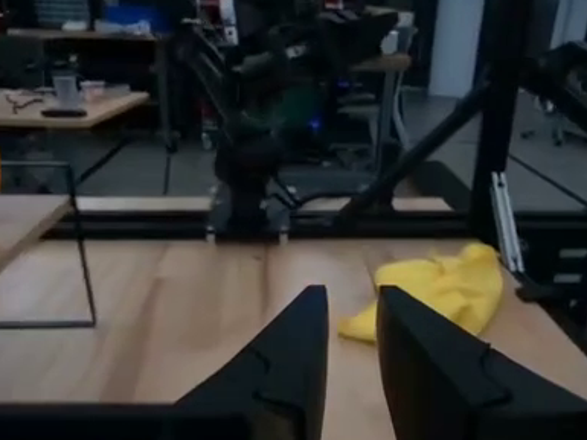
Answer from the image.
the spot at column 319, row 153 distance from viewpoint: 9.5 feet
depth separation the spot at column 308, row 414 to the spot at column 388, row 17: 1.4 feet
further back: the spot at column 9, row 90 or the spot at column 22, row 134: The spot at column 9, row 90
